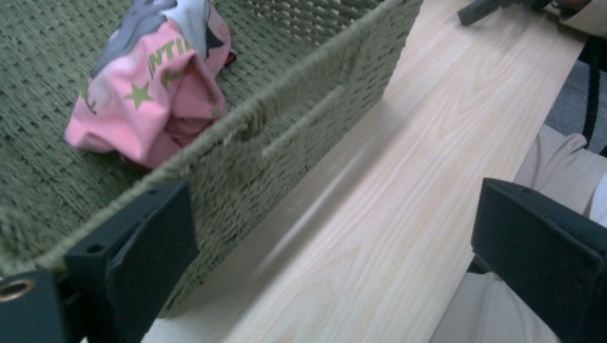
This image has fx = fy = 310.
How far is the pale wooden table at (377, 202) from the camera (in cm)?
23.3
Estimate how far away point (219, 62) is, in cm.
27.9
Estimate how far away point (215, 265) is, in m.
0.20
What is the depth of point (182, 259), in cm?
8.7
